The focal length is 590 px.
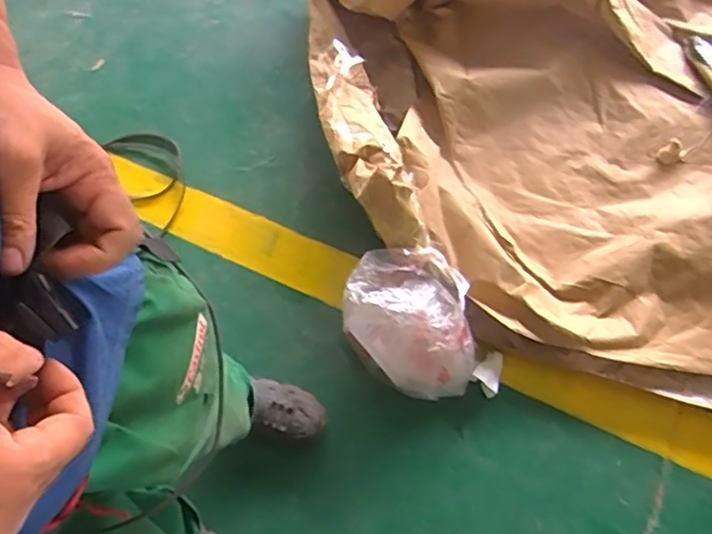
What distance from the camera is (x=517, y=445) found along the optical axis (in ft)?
3.897

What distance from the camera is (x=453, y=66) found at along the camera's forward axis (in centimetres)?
141.8

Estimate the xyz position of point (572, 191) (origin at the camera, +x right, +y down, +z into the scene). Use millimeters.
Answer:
(502, -177, 1377)

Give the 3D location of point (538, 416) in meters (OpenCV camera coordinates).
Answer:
(0.369, 0.302, 1.208)

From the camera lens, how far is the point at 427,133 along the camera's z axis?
1.417 m

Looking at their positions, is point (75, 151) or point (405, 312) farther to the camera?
point (405, 312)

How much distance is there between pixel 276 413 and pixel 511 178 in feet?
2.461

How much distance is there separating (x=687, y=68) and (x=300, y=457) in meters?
1.299

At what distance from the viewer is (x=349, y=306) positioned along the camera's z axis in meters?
1.160

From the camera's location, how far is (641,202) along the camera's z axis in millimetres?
1331

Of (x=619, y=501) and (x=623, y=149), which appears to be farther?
(x=623, y=149)

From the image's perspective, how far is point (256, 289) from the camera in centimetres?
131.8

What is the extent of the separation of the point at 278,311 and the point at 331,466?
34.2 centimetres

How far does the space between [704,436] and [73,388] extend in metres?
1.233

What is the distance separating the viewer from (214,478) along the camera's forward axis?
1167 millimetres

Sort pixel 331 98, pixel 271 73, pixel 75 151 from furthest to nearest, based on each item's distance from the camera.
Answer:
pixel 271 73, pixel 331 98, pixel 75 151

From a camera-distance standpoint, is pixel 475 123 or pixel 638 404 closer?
pixel 638 404

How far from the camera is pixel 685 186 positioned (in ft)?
4.439

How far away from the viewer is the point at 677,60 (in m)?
1.472

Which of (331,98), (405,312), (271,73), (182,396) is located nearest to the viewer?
(182,396)

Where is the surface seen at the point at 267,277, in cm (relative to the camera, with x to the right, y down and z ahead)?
(-19.9, 2.4, 132.3)

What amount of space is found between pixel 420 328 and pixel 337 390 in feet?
0.767

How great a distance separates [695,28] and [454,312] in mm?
982
